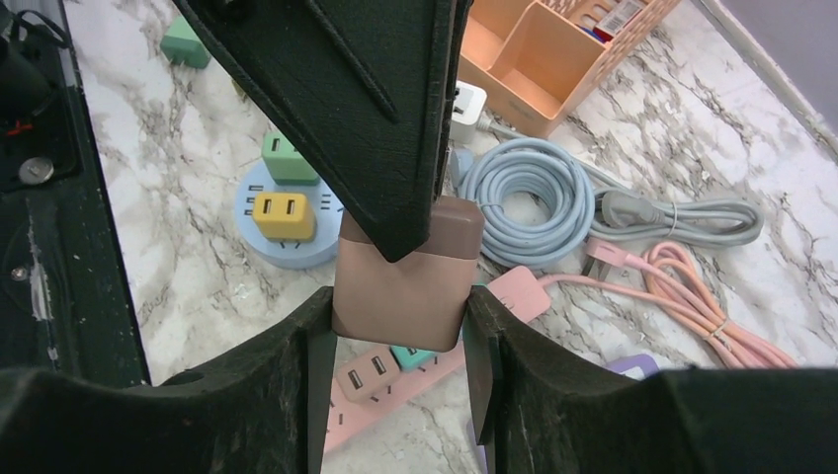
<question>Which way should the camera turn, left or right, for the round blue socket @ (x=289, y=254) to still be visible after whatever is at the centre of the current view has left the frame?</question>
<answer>Left.</answer>
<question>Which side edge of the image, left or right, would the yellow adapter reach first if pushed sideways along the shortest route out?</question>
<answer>Left.</answer>
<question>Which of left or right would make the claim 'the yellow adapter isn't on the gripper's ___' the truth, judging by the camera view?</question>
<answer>Right.</answer>
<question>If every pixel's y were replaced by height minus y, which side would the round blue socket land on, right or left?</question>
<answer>Left.</answer>
